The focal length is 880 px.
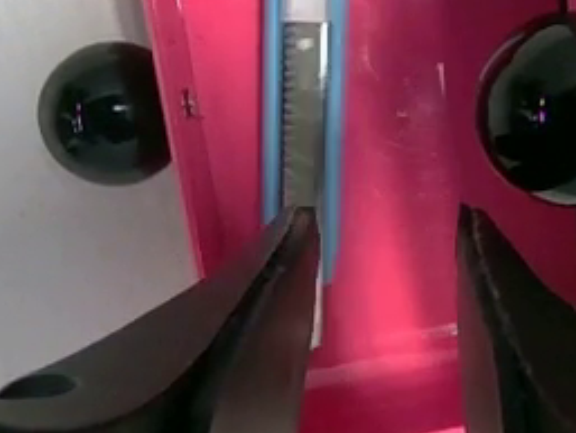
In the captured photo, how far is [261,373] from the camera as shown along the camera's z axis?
0.098 metres

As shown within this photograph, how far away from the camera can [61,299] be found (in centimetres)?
22.4

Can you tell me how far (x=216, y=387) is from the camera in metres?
0.078

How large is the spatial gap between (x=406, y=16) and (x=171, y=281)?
3.43 inches

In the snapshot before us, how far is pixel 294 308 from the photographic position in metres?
0.121

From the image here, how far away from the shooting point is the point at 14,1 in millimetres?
204

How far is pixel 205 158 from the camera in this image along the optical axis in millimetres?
199

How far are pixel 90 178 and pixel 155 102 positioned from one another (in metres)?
0.021

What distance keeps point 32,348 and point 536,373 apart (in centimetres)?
17.1

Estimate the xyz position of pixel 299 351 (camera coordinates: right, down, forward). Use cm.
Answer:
(0.2, 1.9, 12.9)

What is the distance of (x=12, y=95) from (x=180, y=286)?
6.0 cm

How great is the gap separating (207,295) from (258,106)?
0.108 m

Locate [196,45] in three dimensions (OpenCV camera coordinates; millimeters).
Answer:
(-20, -39, 202)

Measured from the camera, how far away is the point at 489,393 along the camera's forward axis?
8.0cm

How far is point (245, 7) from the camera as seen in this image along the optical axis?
0.201 m

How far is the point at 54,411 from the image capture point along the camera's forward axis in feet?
0.226

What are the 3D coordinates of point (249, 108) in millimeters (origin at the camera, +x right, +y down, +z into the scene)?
(-8, -25, 207)
